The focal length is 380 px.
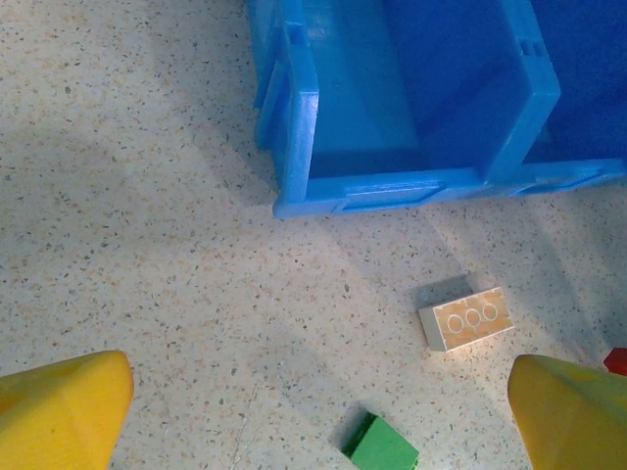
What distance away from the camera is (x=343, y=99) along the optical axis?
311 mm

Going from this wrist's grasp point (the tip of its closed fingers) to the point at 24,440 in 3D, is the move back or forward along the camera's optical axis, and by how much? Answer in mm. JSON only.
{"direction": "back", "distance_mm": 31}

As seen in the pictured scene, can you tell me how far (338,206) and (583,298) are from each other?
0.836 feet

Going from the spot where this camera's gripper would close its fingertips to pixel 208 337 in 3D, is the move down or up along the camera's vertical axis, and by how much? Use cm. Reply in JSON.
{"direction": "down", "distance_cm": 3.1}

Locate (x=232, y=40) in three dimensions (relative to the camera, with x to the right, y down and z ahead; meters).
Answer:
(-0.063, -0.153, 0.298)

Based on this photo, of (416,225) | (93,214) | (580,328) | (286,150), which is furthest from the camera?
(580,328)

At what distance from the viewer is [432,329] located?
0.888 feet

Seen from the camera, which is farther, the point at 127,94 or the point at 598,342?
the point at 598,342

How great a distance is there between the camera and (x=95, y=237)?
236mm

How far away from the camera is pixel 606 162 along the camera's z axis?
1.005 feet

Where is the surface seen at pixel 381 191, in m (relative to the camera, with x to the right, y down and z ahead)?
(0.043, -0.027, 0.240)

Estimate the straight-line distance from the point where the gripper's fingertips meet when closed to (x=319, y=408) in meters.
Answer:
0.176

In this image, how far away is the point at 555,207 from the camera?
0.353m

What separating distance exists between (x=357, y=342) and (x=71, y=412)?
21.4cm

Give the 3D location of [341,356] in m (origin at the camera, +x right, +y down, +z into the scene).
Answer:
(0.019, 0.084, 0.262)

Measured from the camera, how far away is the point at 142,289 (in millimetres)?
237

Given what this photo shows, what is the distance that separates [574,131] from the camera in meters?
0.350

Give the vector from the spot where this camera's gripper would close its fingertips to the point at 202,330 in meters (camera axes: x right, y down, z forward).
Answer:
(-0.071, 0.026, 0.148)

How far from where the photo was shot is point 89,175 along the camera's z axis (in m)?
0.244

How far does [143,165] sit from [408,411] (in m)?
0.248

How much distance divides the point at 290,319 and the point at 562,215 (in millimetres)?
276

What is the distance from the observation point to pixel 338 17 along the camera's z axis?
13.02 inches

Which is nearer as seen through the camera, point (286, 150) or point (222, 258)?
point (286, 150)

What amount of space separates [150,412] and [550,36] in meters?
0.460

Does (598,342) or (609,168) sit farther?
(598,342)

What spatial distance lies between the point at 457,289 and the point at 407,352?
0.219 feet

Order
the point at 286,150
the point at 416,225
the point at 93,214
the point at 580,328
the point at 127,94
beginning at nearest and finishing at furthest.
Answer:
the point at 286,150 → the point at 93,214 → the point at 127,94 → the point at 416,225 → the point at 580,328
